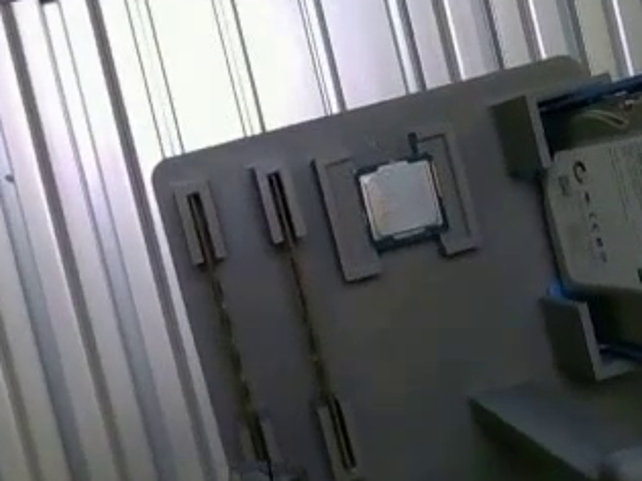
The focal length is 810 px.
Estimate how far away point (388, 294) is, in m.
0.371
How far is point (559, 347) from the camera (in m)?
0.366
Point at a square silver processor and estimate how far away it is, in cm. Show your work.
Pixel: (402, 200)
Opposite edges: (393, 164), (410, 239)
Span in pixels = √((410 − 393)² + (239 − 164)²) = 77 px
Physical span ≈ 3.5 cm
Depth = focal length × physical span / span in pixels = 810 × 3.5 / 77 = 36.8 cm
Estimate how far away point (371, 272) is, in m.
0.362
